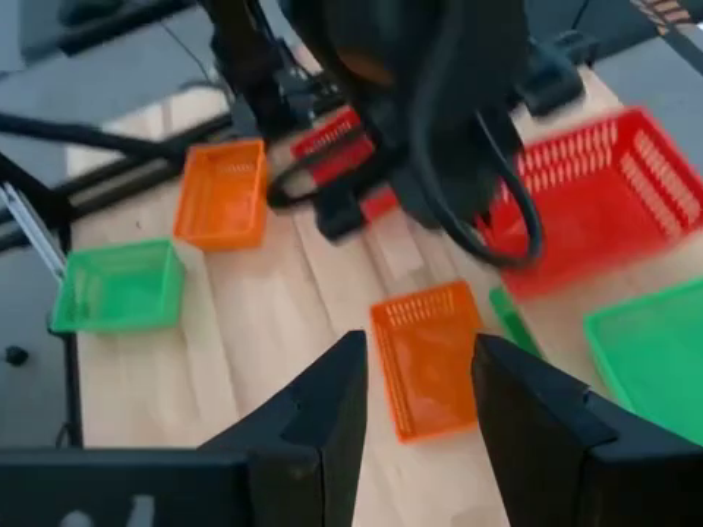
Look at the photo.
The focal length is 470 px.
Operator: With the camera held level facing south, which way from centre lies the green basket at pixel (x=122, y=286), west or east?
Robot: east
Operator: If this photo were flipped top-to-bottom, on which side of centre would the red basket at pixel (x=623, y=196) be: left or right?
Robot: right
